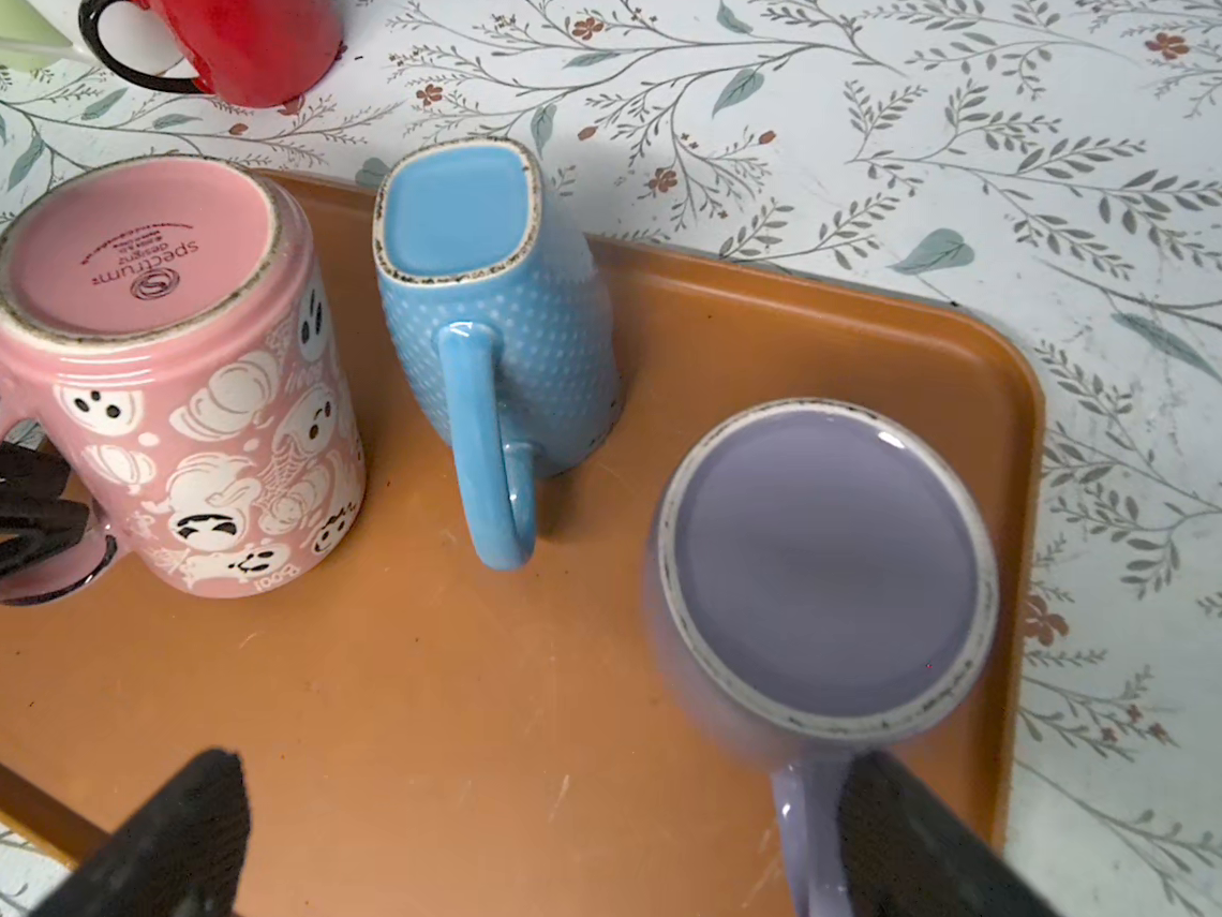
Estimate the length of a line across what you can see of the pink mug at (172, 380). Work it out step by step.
Actual span ≈ 12.1 cm
Edges: (147, 566), (202, 158)
Apparent span = √((202 - 147)² + (566 - 158)²) = 412 px
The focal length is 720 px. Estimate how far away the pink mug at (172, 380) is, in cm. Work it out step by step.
Distance from the camera = focal length × actual span / apparent span = 720 × 12.1 / 412 = 21.1 cm
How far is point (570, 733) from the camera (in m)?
0.239
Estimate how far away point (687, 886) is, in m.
0.216
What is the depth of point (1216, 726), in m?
0.211
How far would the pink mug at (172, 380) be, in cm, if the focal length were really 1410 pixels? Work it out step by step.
Distance from the camera = focal length × actual span / apparent span = 1410 × 12.1 / 412 = 41.4 cm
